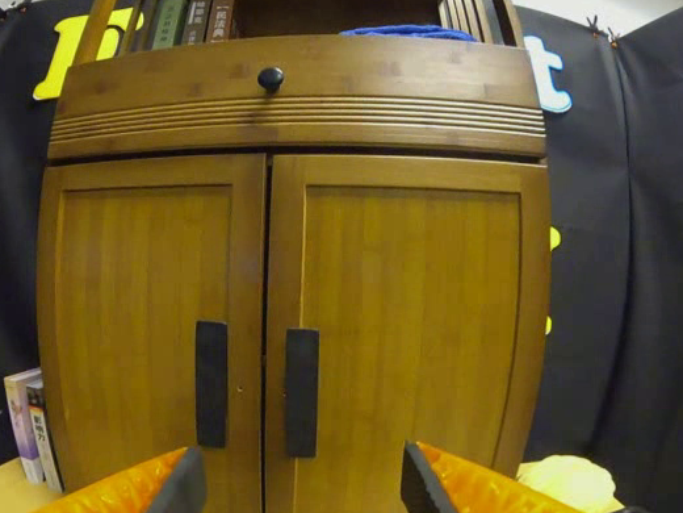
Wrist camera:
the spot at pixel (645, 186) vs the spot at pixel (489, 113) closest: the spot at pixel (489, 113)
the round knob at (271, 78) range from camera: 385 millimeters
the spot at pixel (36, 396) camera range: 502 millimeters
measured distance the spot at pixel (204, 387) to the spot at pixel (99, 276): 177 millimeters
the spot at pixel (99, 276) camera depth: 393 millimeters
